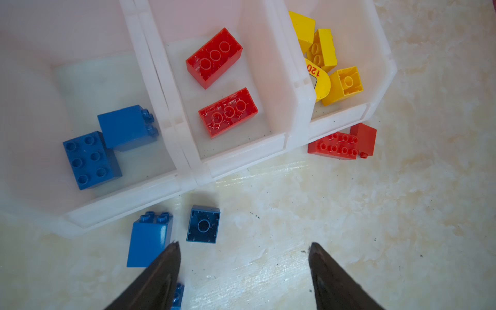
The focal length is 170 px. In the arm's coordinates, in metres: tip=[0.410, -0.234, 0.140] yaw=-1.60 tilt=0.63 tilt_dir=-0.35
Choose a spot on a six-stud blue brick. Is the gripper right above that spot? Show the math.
Six-stud blue brick: at (91, 160)
Going straight down, the gripper lands at: (223, 208)
Gap right in the image ≈ -0.131 m
Gap up in the image ≈ 0.053 m
Image right, in the arm's axes = (cos(yaw), sin(yaw)) = (cos(-1.60), sin(-1.60)) = (-0.029, -1.000)
Image up, in the arm's axes = (-sin(yaw), cos(yaw)) = (1.000, -0.029)
Move = gap right × image right + gap up × image up = -0.131 × (-0.029, -1.000) + 0.053 × (1.000, -0.029) = (0.057, 0.129) m
Goal = tip + move = (0.410, -0.234) + (0.057, 0.129) = (0.467, -0.105) m
Length of the move = √(0.057² + 0.129²) = 0.141 m
Lined up (within 0.02 m)? 0.141 ≥ 0.02, so no
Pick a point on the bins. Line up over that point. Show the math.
Bins: at (241, 156)
Going straight down, the gripper lands at: (223, 208)
Gap right in the image ≈ 0.014 m
Gap up in the image ≈ 0.056 m
Image right, in the arm's axes = (cos(yaw), sin(yaw)) = (cos(-1.60), sin(-1.60)) = (-0.029, -1.000)
Image up, in the arm's axes = (-sin(yaw), cos(yaw)) = (1.000, -0.029)
Move = gap right × image right + gap up × image up = 0.014 × (-0.029, -1.000) + 0.056 × (1.000, -0.029) = (0.056, -0.016) m
Goal = tip + move = (0.410, -0.234) + (0.056, -0.016) = (0.466, -0.250) m
Length of the move = √(0.056² + (-0.016)²) = 0.058 m
Already lined up (within 0.02 m)? 0.058 ≥ 0.02, so no
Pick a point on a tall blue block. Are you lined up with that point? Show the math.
Tall blue block: at (126, 126)
Going straight down, the gripper lands at: (223, 208)
Gap right in the image ≈ -0.097 m
Gap up in the image ≈ 0.083 m
Image right, in the arm's axes = (cos(yaw), sin(yaw)) = (cos(-1.60), sin(-1.60)) = (-0.029, -1.000)
Image up, in the arm's axes = (-sin(yaw), cos(yaw)) = (1.000, -0.029)
Move = gap right × image right + gap up × image up = -0.097 × (-0.029, -1.000) + 0.083 × (1.000, -0.029) = (0.086, 0.095) m
Goal = tip + move = (0.410, -0.234) + (0.086, 0.095) = (0.496, -0.139) m
Length of the move = √(0.086² + 0.095²) = 0.128 m
Lined up (within 0.02 m)? 0.128 ≥ 0.02, so no
